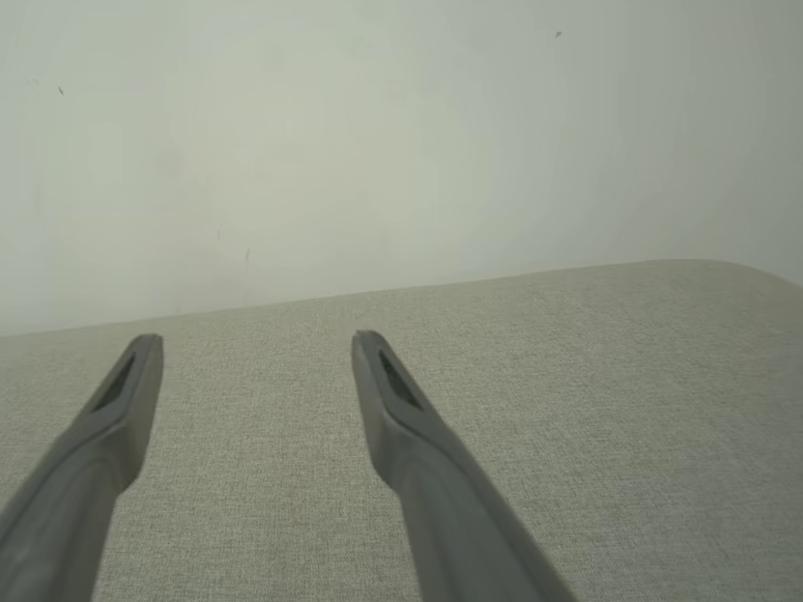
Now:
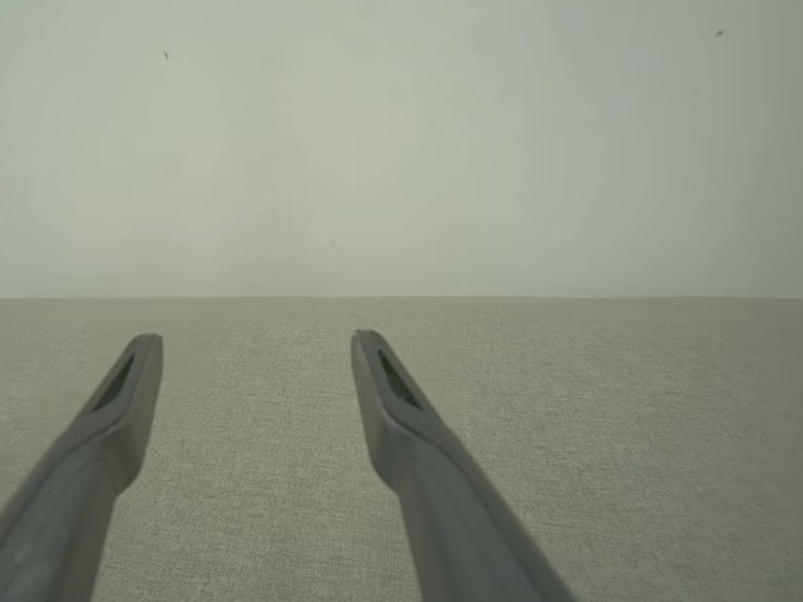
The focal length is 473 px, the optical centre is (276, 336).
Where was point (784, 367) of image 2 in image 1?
[628, 321]
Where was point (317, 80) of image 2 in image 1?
[208, 105]
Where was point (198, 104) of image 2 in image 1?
[97, 137]
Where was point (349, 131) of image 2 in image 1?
[244, 151]
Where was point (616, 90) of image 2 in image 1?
[475, 93]
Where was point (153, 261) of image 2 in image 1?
[72, 293]
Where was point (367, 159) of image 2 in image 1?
[265, 175]
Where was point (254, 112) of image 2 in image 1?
[152, 140]
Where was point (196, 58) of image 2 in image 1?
[89, 93]
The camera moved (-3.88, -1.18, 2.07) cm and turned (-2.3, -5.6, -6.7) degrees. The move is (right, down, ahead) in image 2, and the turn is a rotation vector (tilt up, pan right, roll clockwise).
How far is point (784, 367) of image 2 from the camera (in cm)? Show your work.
In image 1: (628, 321)
Lens distortion: too large to triangulate
Depth by eye ≈ 29.1 cm
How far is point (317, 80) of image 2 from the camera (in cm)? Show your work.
In image 1: (208, 105)
Lens distortion: small
With the camera's turn undone = (208, 105) rotated by (2.3, 5.6, 6.7) degrees = (282, 79)
Parallax in x = 282 - 317 = -35 px
Pixels from centre = 282 - 276 = 6 px
Depth = (focal length * move right - pixels from centre * move ahead) / parallax = (473 * (-3.88) - 6 * 2.07) / (-35) = (-1835.24 - 12.42) / (-35) = -1847.66 / (-35) = 52.8 cm
